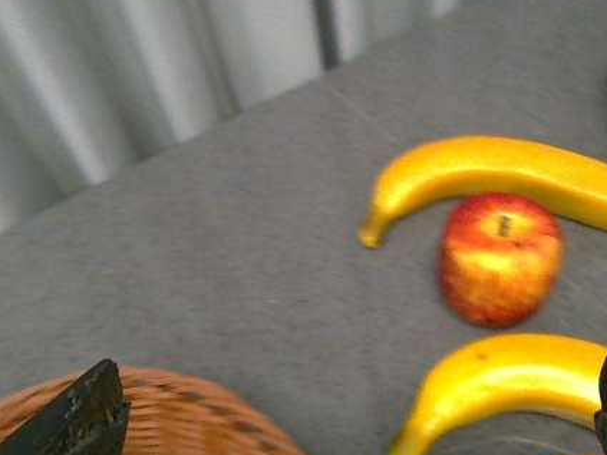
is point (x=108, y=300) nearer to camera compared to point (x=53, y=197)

yes

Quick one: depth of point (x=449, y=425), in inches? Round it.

11

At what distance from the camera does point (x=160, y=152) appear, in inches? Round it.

20

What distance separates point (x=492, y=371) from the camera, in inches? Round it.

11

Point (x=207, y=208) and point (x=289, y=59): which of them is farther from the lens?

point (x=289, y=59)

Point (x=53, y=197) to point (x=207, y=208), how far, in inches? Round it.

6

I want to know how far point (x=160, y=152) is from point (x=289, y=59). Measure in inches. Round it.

6

